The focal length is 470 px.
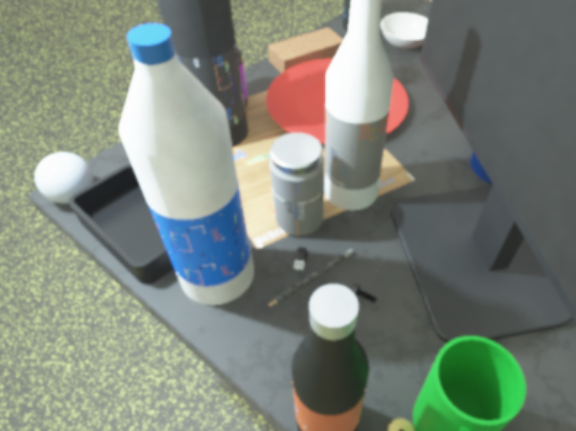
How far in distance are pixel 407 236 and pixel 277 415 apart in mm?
269

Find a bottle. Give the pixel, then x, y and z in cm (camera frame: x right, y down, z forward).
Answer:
[359, 99], at (7.8, -12.5, 50.6)

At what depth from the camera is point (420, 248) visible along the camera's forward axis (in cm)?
58.5

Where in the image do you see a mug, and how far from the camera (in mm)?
(473,392), 460 mm

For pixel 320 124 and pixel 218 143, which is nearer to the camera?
pixel 218 143

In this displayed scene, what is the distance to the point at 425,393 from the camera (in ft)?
1.35

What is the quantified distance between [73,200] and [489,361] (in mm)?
522

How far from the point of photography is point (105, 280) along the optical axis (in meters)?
1.64

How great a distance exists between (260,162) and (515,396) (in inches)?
18.45

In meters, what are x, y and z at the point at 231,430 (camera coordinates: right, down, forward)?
(-0.151, 0.581, 1.296)

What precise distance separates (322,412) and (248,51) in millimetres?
2415

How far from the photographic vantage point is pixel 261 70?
0.87 m

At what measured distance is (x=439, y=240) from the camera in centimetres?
59.1

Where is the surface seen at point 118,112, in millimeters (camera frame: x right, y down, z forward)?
(-759, -466, 2226)

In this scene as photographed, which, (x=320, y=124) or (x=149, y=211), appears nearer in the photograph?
(x=149, y=211)

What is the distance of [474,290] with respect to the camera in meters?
0.54

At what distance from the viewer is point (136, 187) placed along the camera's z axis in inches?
27.04

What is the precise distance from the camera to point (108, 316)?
154.5 cm

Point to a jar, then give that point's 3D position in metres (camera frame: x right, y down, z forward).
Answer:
[298,182], at (0.012, -0.037, 0.538)
